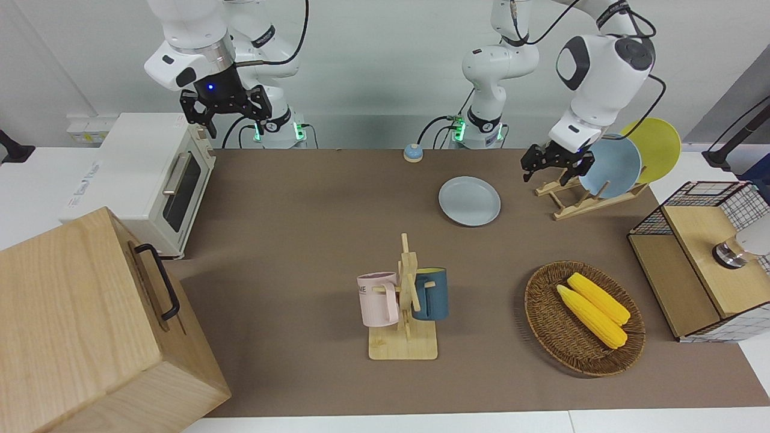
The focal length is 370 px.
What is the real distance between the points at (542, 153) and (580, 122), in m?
0.118
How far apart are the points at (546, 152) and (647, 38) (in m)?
0.276
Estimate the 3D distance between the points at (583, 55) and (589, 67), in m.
0.026
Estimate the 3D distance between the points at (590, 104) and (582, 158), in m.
0.175
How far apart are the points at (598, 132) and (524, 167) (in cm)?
17.2
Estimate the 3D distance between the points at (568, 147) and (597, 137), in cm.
7.2
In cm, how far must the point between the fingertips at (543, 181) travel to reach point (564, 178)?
4.8
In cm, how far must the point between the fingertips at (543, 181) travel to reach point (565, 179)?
4.8
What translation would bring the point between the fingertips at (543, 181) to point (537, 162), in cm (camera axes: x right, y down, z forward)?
-3.2, -4.0, -4.1
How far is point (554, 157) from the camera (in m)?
0.831
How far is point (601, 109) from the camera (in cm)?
68.7
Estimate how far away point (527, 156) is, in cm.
85.2
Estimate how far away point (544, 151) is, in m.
0.826
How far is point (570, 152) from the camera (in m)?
0.783
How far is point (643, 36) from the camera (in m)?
0.726
